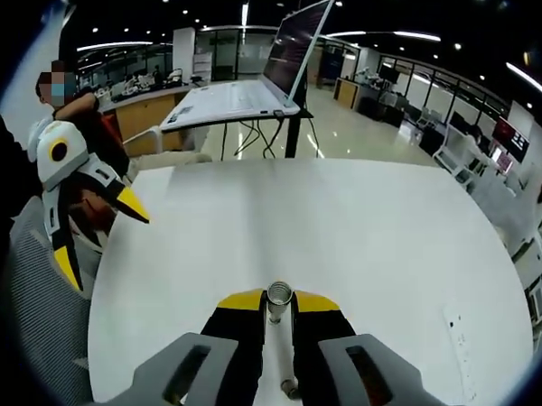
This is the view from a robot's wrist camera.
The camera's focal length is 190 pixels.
The distance between the camera and the point at (x=141, y=99) comes out to 136.3 cm.
The camera sees the point at (x=141, y=295) at a depth of 19.8 cm.
Taking depth into account, the point at (x=425, y=179) and the point at (x=314, y=201) are 48.2 cm apart.
Along the camera's viewing axis, the point at (x=425, y=179) is 50.2 cm out.
In camera coordinates, the point at (x=211, y=132) has a depth of 237.7 cm.
